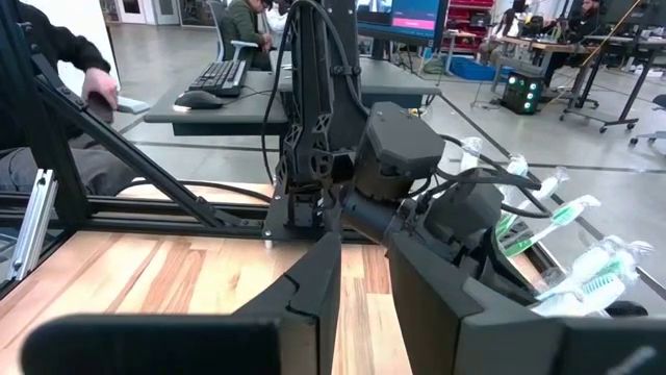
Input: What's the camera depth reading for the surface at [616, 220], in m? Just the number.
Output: 2.38
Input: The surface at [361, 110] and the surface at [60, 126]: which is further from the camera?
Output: surface at [60, 126]
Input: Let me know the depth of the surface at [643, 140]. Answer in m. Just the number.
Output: 3.84
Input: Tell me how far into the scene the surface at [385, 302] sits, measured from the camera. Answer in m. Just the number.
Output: 0.45
